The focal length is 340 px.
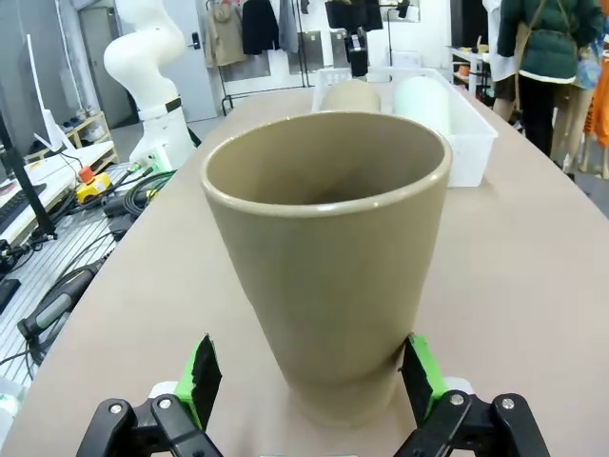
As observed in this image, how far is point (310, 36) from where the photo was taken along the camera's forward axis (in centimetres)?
335.1

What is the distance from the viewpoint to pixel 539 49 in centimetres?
119.9

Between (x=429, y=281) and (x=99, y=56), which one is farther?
(x=99, y=56)

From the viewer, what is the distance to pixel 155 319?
0.900 ft

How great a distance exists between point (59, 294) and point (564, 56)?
2058 millimetres

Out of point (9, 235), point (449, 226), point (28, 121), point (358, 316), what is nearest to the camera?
point (358, 316)

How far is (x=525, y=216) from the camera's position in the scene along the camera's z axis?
0.330m

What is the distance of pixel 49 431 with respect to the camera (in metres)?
0.184

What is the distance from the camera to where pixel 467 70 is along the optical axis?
249.9 centimetres

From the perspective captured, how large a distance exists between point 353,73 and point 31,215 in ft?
2.764

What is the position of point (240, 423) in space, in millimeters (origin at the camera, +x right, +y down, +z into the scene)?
(-42, 115, 197)

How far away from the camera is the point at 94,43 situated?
356.7 centimetres

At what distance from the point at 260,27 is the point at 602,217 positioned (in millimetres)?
3760

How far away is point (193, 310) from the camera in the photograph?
279mm

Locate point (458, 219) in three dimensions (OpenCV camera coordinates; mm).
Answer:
(160, -24, 339)

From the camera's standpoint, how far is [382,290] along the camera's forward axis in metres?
0.101

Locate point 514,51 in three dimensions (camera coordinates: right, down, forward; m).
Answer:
(1.140, -1.041, 1.441)

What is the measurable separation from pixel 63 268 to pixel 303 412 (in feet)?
2.115

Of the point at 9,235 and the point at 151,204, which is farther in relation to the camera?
the point at 9,235

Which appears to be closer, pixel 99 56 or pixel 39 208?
pixel 39 208

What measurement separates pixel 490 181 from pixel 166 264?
0.397 metres

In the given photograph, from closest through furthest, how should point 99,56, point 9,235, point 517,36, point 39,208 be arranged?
point 39,208, point 9,235, point 517,36, point 99,56

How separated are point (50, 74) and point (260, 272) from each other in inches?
143.84
